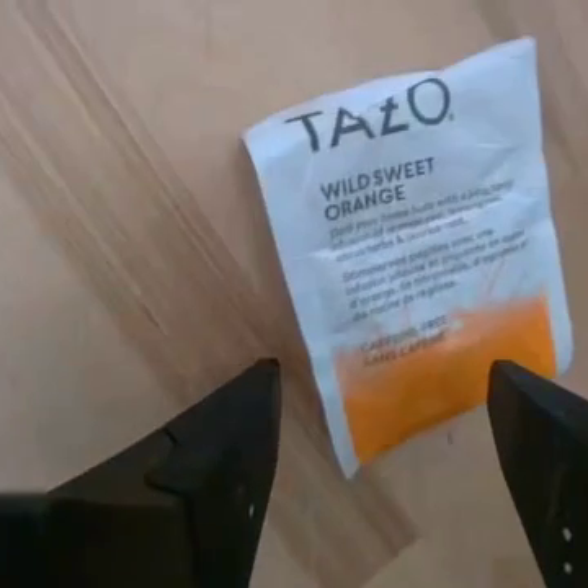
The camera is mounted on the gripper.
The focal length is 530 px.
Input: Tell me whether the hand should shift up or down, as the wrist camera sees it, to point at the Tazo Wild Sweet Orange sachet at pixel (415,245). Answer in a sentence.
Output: The gripper, to aim squarely at the Tazo Wild Sweet Orange sachet at pixel (415,245), must move in the image up.
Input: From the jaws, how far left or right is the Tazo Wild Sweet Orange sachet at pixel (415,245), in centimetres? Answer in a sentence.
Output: The horizontal offset in the image from the tool tip to the Tazo Wild Sweet Orange sachet at pixel (415,245) is 0.5 cm right.
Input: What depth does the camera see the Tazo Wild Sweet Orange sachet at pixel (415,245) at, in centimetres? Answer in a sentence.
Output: The distance between the camera and the Tazo Wild Sweet Orange sachet at pixel (415,245) comes out to 11.1 cm.
